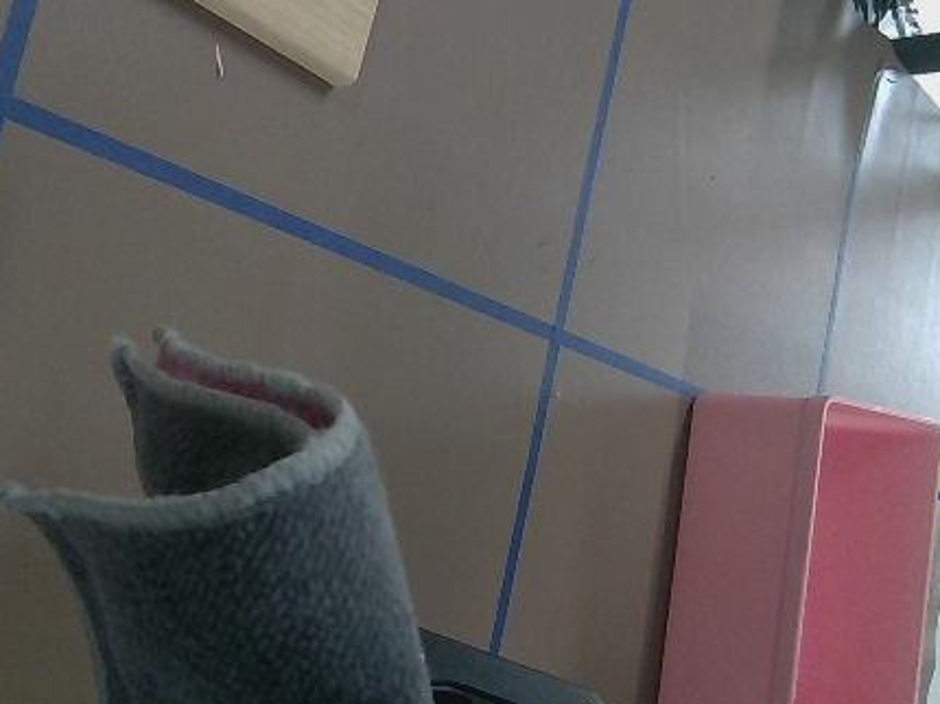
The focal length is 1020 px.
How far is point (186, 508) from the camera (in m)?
0.17
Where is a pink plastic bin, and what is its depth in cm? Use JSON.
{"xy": [805, 538], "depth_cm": 68.3}
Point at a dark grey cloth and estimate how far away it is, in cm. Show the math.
Location: (241, 593)
Edge pixels: (85, 612), (393, 537)
Size in pixels = √((393 - 85)² + (612 - 537)²) = 317 px
Physical size ≈ 5.8 cm
Distance from the camera = focal length × physical size / size in pixels = 1020 × 5.8 / 317 = 18.7 cm
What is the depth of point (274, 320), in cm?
50.6
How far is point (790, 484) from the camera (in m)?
0.70
